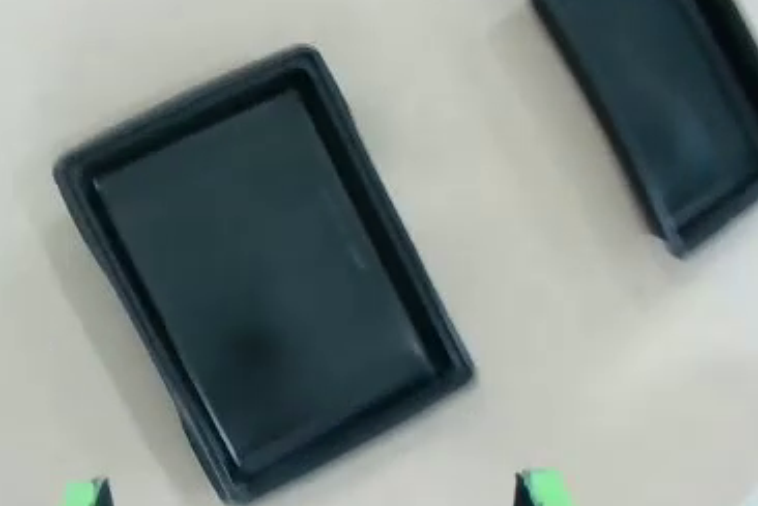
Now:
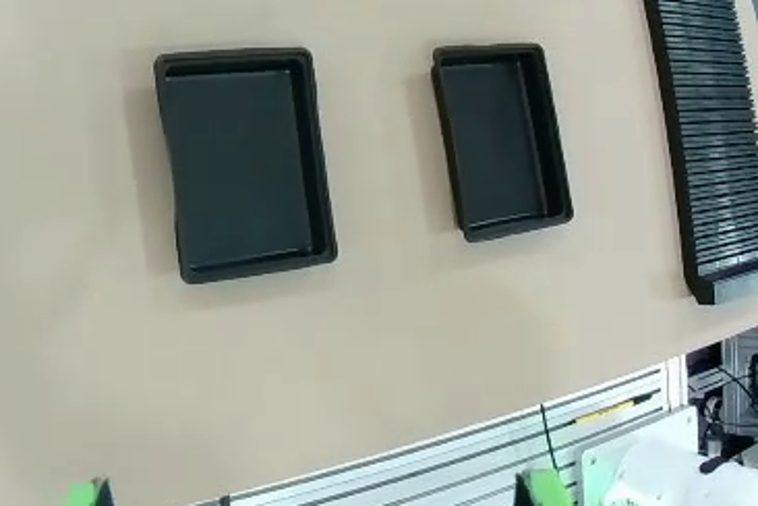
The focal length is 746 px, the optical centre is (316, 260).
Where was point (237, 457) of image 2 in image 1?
out of view
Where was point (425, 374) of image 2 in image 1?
[660, 475]
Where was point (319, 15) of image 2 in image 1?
out of view
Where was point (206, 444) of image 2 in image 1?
out of view
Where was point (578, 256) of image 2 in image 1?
out of view
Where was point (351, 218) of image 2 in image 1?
[480, 289]
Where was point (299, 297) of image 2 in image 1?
[435, 446]
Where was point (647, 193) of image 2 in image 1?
out of view
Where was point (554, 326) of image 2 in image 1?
out of view
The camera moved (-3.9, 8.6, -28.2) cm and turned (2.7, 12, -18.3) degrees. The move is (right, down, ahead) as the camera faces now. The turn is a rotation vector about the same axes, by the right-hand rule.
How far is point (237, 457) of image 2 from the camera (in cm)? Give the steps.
Match in image 1: out of view, so can't triangulate
Estimated depth ≈ 64.0 cm
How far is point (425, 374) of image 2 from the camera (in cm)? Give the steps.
Match in image 1: (660, 475)
Lens distortion: too large to triangulate
Estimated depth ≈ 71.3 cm
